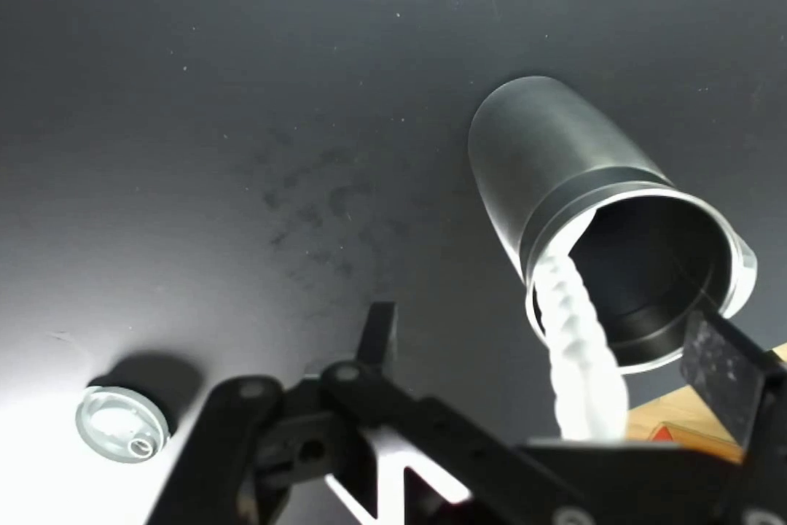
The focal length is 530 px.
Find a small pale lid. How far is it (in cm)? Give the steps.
Pixel: (123, 431)
Endpoints: (77, 407), (166, 443)
Size in the image = √((166 − 77)² + (443 − 407)²) = 96 px
Actual size ≈ 8.9 cm
Distance = focal length × actual size / size in the image = 530 × 8.9 / 96 = 49.1 cm
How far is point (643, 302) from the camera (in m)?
0.249
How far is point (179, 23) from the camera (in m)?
0.374
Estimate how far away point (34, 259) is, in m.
0.453
